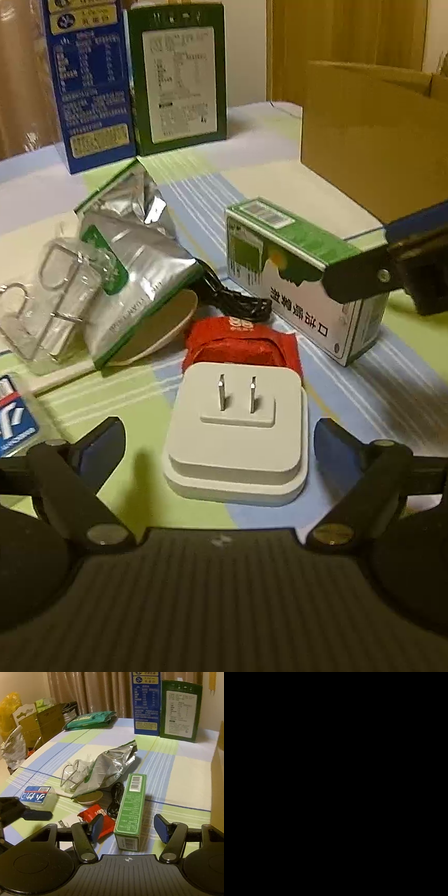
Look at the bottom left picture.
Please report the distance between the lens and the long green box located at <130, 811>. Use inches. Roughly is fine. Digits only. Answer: 7
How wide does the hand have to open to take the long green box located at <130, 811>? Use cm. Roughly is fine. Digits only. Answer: 3
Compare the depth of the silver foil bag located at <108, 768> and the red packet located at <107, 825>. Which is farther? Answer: silver foil bag
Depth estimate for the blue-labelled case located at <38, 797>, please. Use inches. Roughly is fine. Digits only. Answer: 9
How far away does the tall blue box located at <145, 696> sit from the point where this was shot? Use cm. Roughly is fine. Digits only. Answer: 37
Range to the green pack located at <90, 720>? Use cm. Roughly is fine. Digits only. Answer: 51
